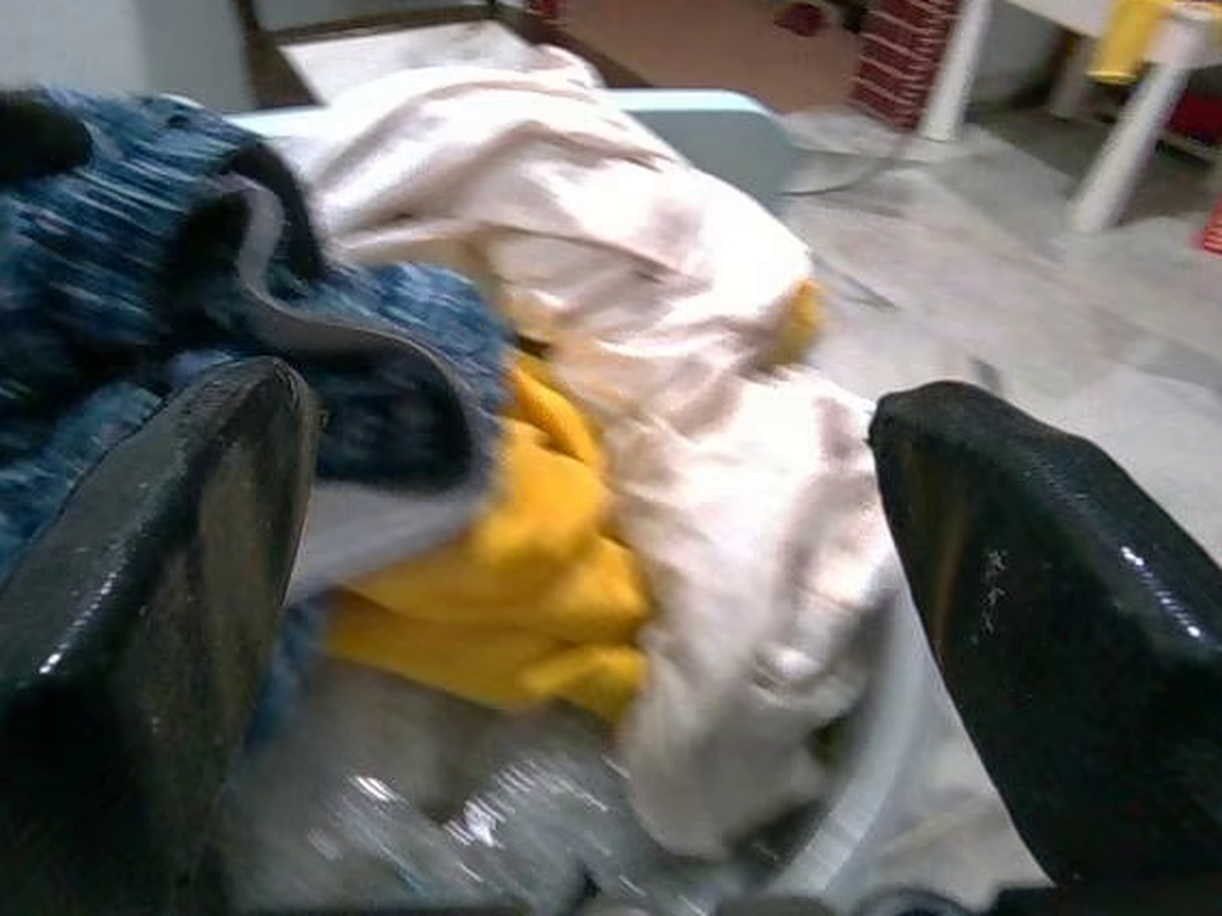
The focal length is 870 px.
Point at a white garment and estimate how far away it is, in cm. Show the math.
Pixel: (654, 279)
Opposite edges: (469, 70), (825, 723)
Apparent span = sqrt((825 - 469)^2 + (723 - 70)^2) = 744 px
Physical span: about 29.1 cm
Distance from the camera = focal length * physical span / apparent span = 870 * 29.1 / 744 = 34.0 cm
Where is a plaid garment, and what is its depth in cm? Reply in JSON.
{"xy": [59, 300], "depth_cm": 24.7}
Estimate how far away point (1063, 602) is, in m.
0.068
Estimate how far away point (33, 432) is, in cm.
25.1
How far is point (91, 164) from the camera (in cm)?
25.0
